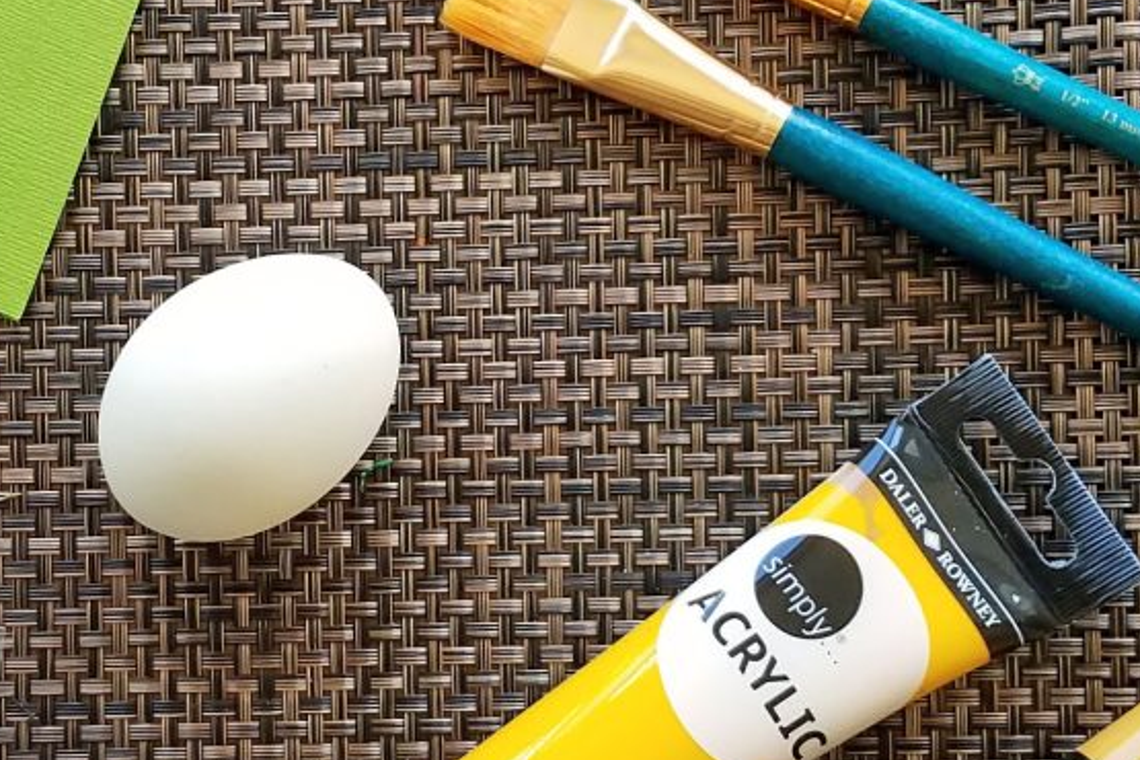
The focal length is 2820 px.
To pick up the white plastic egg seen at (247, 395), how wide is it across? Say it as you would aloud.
four centimetres
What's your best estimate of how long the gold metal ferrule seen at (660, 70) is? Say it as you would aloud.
four centimetres
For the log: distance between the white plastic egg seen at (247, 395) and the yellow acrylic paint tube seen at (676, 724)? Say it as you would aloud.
eight centimetres
